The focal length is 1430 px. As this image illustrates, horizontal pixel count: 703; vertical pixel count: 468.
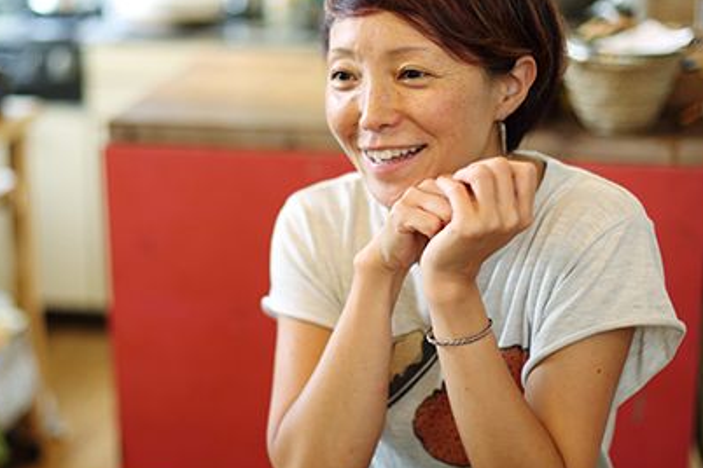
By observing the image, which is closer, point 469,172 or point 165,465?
point 469,172

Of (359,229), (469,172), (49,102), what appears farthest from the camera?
(49,102)

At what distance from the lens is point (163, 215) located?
2607mm

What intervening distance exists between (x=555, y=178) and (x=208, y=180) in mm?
1075

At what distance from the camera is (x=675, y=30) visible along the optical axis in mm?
2558

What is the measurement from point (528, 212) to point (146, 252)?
1340mm

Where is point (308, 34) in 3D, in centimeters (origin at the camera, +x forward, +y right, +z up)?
(418, -13, 59)

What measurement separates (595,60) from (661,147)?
19 cm

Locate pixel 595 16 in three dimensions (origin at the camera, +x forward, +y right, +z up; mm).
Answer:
(2900, 492, 439)

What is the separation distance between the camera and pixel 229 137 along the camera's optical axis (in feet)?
8.42

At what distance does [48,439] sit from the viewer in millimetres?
3521

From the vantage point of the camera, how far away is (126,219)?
8.58 feet

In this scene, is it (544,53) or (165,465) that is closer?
(544,53)

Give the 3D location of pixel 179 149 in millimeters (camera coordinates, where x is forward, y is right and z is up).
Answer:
(2578, -312, 153)

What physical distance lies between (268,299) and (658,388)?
1061 mm

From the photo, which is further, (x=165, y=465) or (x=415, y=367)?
(x=165, y=465)

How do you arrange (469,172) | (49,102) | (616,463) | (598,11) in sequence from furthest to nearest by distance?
(49,102) → (598,11) → (616,463) → (469,172)

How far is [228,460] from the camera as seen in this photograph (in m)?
2.70

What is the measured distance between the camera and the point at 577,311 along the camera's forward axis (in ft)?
4.97

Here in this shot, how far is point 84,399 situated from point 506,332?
2402 mm

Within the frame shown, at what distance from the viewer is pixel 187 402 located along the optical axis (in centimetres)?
269

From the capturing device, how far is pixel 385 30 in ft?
4.93

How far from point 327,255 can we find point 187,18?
2667 mm
